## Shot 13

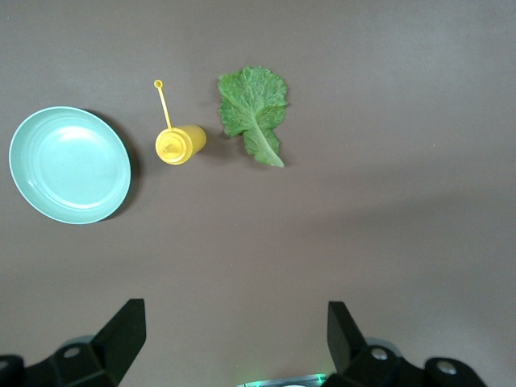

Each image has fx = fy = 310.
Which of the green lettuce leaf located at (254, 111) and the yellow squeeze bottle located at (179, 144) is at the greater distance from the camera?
The farther one is the green lettuce leaf.
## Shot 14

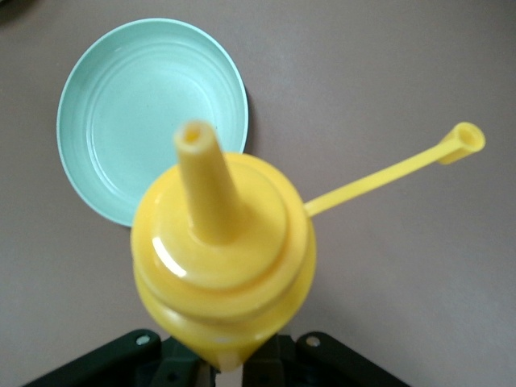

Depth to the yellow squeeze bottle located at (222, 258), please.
Close to 64 mm.
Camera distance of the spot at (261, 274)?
65 mm.
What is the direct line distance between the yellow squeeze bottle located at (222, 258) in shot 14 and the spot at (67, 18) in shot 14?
roughly 405 mm
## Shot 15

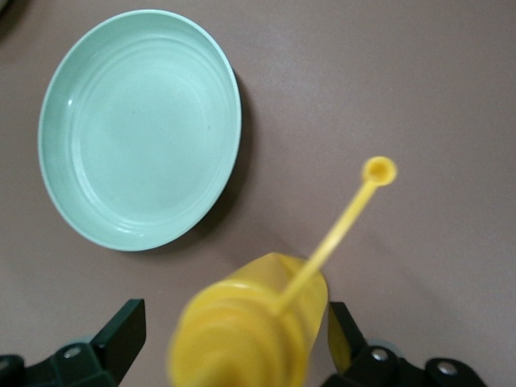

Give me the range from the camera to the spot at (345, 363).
118 mm from the camera.
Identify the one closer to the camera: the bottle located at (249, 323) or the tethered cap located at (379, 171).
The bottle sits closer.
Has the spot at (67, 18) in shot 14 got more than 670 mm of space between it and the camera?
No
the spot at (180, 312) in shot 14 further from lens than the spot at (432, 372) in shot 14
No
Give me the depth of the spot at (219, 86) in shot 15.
It's about 251 mm away.
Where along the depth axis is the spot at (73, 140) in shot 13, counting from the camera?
526 mm, roughly.
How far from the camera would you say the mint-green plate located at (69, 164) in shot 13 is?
536 mm, roughly.
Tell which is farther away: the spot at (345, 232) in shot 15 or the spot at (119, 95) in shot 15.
My answer is the spot at (119, 95) in shot 15.
